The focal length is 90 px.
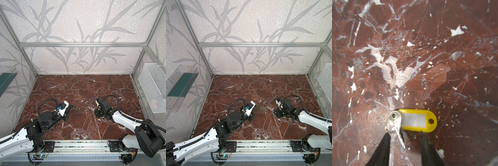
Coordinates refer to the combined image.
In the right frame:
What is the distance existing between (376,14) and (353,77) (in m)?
0.084

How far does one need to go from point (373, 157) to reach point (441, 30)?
0.123 meters

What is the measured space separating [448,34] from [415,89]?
6.5cm

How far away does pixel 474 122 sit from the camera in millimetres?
100

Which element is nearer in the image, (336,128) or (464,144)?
(464,144)

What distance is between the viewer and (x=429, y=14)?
0.107 meters

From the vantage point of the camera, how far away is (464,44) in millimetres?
102

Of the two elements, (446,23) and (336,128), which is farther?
(336,128)

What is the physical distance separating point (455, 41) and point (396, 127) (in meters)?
0.109

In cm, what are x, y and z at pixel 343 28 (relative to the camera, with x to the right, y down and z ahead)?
(-10.5, -7.5, 12.6)

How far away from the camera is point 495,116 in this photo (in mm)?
98

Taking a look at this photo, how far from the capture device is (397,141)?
0.370 ft

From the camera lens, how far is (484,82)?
0.325ft

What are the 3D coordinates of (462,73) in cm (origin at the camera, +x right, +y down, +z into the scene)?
(4.7, -0.9, 10.2)

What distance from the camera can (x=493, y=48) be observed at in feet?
0.321

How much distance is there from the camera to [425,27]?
108 mm
